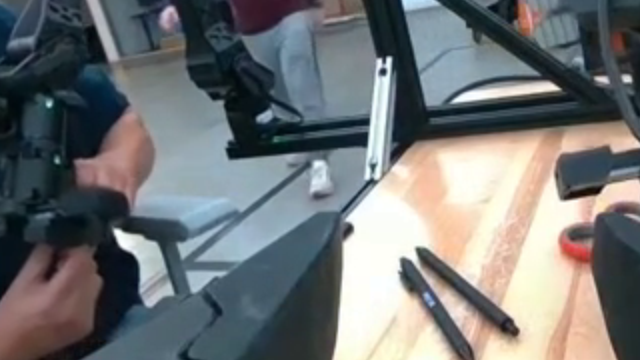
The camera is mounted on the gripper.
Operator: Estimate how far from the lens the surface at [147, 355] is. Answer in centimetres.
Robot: It's about 6.4 centimetres away.
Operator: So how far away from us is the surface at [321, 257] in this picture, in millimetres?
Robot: I'd say 89 millimetres.
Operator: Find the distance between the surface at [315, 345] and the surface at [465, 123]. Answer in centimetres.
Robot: approx 67.1 centimetres
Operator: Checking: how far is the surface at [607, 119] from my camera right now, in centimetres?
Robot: The depth is 64.8 centimetres.
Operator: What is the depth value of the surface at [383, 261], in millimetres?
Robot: It's roughly 523 millimetres from the lens.
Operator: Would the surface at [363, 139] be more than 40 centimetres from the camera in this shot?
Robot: yes
